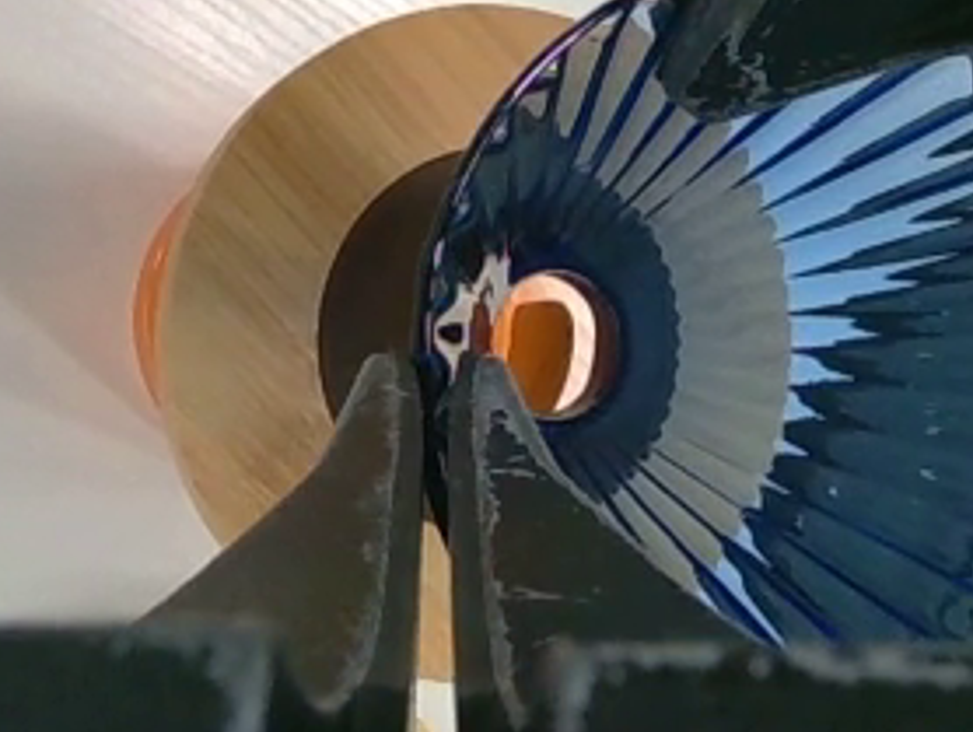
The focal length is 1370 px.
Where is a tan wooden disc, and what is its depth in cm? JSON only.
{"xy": [397, 99], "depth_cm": 24.1}
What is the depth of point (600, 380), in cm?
21.9
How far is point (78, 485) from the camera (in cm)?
35.0
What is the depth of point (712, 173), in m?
0.19
